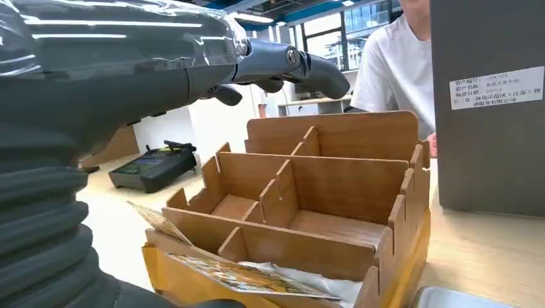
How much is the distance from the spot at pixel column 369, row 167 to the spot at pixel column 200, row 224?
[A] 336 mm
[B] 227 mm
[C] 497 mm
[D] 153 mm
[D]
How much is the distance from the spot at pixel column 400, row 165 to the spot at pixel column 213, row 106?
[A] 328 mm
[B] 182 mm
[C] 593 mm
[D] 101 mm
[C]
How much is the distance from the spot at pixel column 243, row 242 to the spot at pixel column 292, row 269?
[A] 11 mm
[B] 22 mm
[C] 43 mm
[C]
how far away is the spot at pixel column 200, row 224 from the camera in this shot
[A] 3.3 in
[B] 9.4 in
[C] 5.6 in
[B]
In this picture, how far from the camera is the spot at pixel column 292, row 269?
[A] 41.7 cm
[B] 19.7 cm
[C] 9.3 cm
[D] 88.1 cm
[B]
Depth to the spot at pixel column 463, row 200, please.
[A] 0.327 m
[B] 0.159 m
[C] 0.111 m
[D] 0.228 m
[A]
